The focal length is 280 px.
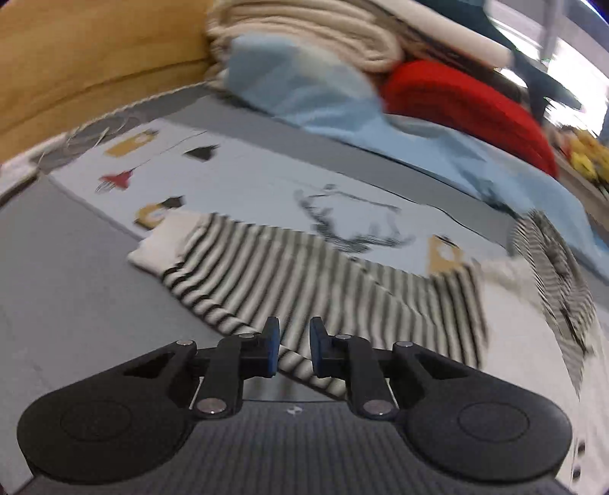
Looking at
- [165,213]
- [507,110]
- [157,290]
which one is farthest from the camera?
[507,110]

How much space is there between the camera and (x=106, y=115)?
567 millimetres

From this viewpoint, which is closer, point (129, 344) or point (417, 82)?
point (129, 344)

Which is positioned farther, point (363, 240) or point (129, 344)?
point (363, 240)

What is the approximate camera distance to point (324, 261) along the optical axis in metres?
0.31

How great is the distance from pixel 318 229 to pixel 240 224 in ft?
0.34

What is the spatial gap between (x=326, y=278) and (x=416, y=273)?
0.13 meters

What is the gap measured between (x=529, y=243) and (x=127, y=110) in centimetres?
102.1

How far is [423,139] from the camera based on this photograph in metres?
0.61

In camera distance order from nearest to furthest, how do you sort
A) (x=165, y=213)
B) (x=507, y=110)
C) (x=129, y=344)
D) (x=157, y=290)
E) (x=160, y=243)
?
(x=129, y=344) → (x=157, y=290) → (x=160, y=243) → (x=165, y=213) → (x=507, y=110)

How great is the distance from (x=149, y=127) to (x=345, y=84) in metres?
0.47

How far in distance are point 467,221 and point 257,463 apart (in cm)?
55.0

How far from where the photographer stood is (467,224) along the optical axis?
1.513ft

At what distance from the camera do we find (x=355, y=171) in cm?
51.6

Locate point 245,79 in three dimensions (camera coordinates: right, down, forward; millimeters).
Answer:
(-135, -455, 622)

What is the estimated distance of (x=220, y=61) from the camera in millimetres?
696

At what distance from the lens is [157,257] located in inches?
11.36

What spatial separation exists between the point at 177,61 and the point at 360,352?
0.97 m

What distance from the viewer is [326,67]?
0.57 m

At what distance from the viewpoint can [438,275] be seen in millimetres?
321

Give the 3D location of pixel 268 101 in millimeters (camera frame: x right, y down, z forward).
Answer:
(-74, -394, 643)

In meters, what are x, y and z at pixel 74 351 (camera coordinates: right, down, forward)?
(-0.215, 0.091, 0.199)

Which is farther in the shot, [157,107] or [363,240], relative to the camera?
[157,107]
